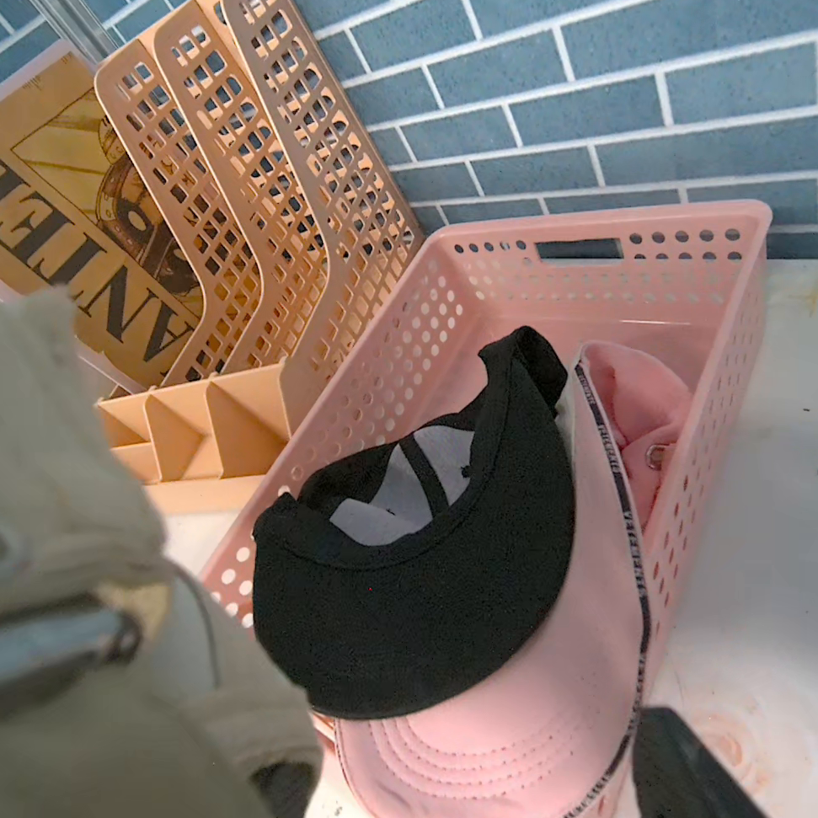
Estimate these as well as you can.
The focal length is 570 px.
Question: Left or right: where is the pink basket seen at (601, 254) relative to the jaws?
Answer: Right.

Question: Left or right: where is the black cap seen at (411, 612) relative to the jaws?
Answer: Left.

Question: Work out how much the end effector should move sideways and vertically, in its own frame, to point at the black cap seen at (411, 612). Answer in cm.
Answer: Left by 2.1 centimeters; down by 10.0 centimeters.

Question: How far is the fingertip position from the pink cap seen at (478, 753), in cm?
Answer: 13.4 centimeters.

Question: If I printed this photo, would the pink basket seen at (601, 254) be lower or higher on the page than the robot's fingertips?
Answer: Higher.

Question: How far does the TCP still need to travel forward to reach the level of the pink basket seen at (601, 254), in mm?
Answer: 364 millimeters.

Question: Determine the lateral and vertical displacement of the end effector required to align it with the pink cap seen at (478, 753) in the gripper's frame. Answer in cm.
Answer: Right by 0.7 centimeters; down by 11.3 centimeters.

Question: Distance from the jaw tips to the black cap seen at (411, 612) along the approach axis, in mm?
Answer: 126 millimeters.

